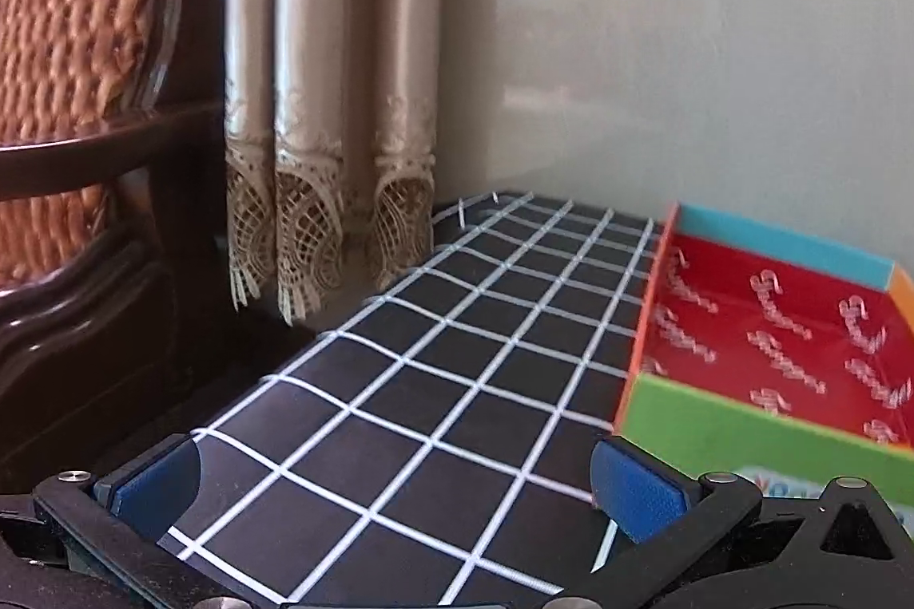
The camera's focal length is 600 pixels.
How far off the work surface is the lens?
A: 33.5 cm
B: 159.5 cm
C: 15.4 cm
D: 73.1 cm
C
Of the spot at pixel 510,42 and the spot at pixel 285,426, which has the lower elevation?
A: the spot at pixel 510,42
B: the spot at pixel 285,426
B
